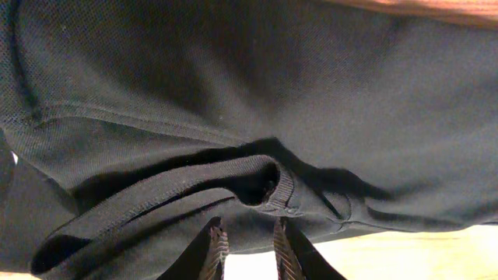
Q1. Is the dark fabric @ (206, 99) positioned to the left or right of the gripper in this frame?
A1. From what I can see, left.

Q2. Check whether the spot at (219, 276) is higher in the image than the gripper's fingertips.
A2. No.

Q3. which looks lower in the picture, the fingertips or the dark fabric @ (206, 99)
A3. In the picture, the fingertips appear lower than the dark fabric @ (206, 99).

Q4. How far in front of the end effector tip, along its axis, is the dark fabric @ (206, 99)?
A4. Close to 5 cm.

